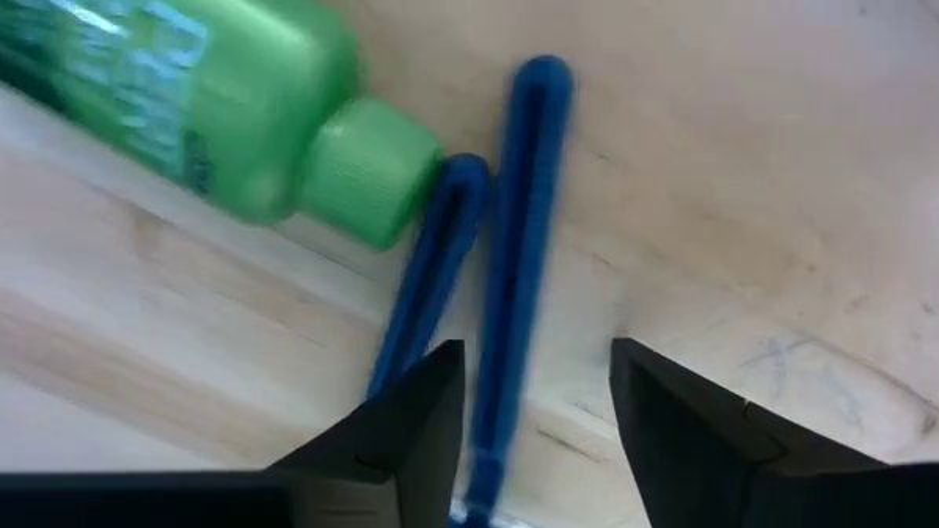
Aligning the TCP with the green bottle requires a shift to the left.
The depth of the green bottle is 6.9 cm.
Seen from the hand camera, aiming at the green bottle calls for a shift up.
